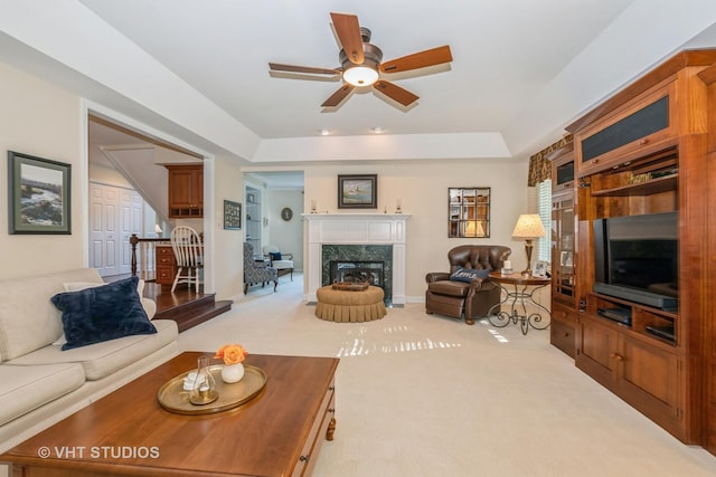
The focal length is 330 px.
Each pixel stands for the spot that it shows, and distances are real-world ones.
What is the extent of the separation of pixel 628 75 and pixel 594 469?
2.78 metres

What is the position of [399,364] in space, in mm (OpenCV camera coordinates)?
(392, 1182, 3094)

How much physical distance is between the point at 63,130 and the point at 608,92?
4.86 metres

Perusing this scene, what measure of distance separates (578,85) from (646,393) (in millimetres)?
2681

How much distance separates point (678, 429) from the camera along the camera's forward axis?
6.47 feet

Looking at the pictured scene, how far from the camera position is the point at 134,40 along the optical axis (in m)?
2.80

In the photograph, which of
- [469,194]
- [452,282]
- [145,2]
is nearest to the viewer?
[145,2]

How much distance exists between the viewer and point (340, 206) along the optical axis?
6.05 metres

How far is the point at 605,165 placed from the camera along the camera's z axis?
103 inches

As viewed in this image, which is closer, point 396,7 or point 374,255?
point 396,7

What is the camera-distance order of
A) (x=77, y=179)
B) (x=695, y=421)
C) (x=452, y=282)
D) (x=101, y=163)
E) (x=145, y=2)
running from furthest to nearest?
(x=101, y=163) > (x=452, y=282) > (x=77, y=179) > (x=145, y=2) > (x=695, y=421)

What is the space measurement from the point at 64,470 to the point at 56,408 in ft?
3.22

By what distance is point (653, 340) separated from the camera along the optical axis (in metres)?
2.16

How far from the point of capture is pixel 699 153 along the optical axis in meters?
1.93

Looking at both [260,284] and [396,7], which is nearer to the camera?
[396,7]

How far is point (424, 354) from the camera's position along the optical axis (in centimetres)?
336

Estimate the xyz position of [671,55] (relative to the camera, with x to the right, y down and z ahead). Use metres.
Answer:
(2.14, -1.25, 2.26)

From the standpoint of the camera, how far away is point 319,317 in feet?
15.6

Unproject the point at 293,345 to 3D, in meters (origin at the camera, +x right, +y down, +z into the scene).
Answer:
(-0.71, 1.18, 3.63)

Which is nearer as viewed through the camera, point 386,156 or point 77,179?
point 77,179

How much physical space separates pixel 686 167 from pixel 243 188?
624 cm

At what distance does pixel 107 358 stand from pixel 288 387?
1382 millimetres

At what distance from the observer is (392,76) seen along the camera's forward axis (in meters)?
3.32
